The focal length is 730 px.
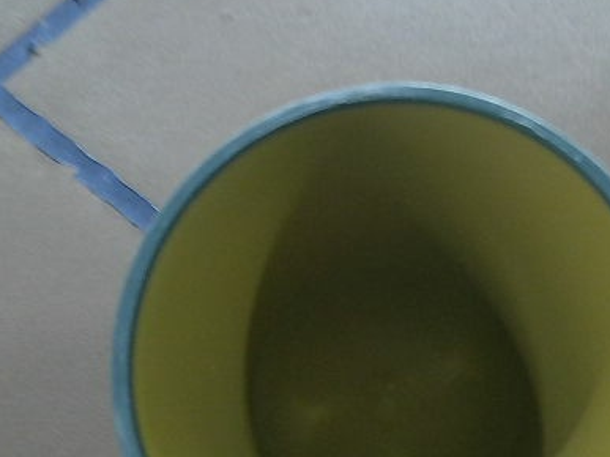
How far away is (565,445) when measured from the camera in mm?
139

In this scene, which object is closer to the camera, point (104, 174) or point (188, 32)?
point (104, 174)

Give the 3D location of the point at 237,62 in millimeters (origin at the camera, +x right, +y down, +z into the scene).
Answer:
(-24, -60, 273)

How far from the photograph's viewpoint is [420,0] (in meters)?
0.291

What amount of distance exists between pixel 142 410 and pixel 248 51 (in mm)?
196

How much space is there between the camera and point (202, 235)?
11.9 centimetres

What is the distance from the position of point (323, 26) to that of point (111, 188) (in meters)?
0.101

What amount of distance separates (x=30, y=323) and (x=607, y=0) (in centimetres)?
25.2

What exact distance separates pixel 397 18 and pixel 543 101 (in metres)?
0.065

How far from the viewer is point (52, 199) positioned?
9.69 inches

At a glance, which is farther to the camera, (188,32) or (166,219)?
(188,32)

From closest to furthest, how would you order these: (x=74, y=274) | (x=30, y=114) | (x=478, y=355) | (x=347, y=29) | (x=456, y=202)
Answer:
(x=456, y=202)
(x=478, y=355)
(x=74, y=274)
(x=30, y=114)
(x=347, y=29)

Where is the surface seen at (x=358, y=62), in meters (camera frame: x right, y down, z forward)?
(0.020, -0.062, 0.277)

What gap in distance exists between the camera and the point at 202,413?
0.136 m

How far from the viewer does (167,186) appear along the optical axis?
251 mm

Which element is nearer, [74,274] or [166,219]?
[166,219]

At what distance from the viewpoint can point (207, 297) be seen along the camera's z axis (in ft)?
0.440

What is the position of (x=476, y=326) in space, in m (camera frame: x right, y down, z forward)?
(0.050, 0.029, 0.210)

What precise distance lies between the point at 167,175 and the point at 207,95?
3.4cm

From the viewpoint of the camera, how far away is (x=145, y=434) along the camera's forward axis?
0.100 metres

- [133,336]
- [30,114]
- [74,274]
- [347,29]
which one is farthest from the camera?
[347,29]

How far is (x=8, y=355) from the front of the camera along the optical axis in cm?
22.5
